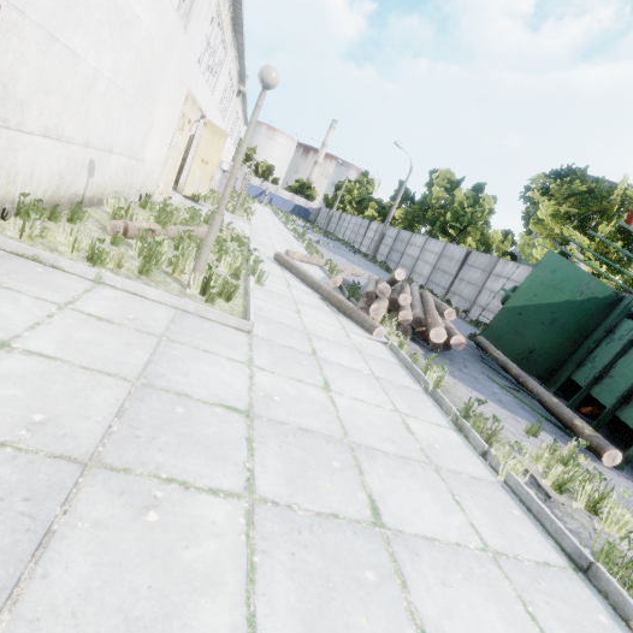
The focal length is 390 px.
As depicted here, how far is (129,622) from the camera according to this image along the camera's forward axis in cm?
168

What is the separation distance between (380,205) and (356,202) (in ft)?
34.5

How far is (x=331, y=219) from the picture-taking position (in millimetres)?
61244

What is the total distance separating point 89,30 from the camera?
228 inches

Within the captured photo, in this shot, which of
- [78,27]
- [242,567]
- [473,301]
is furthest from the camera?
[473,301]

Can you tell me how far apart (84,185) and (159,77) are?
13.2 ft

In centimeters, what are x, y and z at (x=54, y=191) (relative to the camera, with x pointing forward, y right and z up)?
(671, -462, 221)

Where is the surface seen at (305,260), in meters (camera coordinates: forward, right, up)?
(14.85, -0.43, 2.19)

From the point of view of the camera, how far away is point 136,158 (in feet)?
34.1

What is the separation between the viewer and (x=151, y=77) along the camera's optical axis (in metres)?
9.11

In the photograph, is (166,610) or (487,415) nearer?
(166,610)

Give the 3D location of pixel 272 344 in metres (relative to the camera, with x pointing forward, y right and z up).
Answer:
(5.37, -0.61, -0.38)

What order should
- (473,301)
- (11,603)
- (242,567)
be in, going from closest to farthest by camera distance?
(11,603)
(242,567)
(473,301)

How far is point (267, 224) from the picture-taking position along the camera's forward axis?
84.5ft

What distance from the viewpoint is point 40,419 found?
247 centimetres

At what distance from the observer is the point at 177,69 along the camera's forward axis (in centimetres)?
1091

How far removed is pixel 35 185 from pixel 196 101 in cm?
1085

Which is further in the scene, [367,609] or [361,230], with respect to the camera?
[361,230]

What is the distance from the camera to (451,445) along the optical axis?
4.74 m

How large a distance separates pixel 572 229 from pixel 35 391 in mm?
21692

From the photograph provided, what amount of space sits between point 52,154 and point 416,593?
24.7ft

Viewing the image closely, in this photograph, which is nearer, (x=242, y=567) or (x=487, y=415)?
(x=242, y=567)

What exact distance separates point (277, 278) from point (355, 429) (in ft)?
20.7
